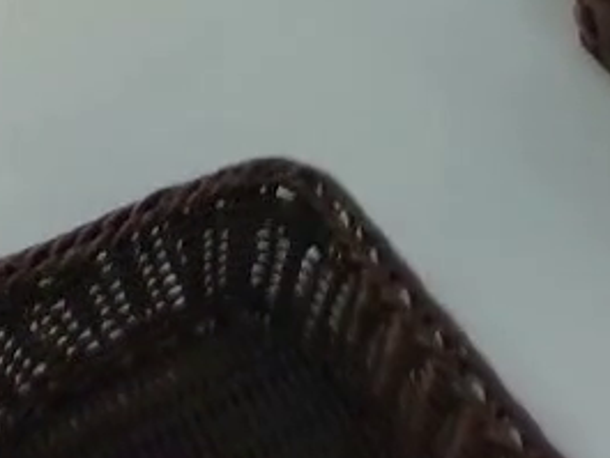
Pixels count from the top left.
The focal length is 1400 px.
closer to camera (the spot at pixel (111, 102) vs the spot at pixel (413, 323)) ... the spot at pixel (413, 323)
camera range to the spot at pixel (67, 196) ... 634 millimeters
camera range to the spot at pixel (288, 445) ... 539 millimeters
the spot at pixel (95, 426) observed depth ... 544 millimeters
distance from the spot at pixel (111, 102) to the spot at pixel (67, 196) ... 62 millimeters
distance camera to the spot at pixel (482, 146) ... 654 millimeters
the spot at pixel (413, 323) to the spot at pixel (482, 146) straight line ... 163 millimeters
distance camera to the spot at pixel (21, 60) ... 692 millimeters
